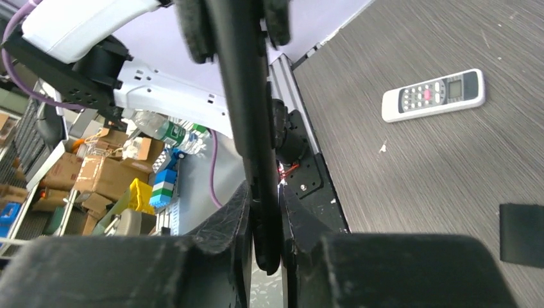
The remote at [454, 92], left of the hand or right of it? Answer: right
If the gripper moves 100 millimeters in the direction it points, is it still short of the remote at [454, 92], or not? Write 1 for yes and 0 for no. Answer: 1
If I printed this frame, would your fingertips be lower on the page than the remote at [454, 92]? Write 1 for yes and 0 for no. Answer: 1
